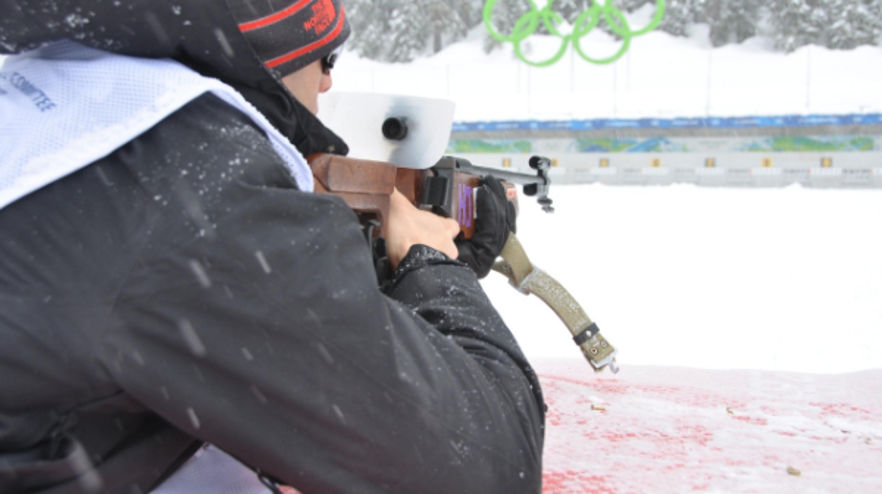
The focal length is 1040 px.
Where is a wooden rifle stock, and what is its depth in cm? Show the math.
Pixel: (388, 178)
Opposite edges: (313, 174), (510, 196)
Apparent span = sqrt((510 - 313)**2 + (196 - 174)**2) = 198 px
Physical span ~ 36.0 cm
Depth = focal length * physical span / apparent span = 1040 * 36.0 / 198 = 189.1 cm
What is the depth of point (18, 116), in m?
1.42
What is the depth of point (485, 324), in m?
1.64
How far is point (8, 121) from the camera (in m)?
1.42
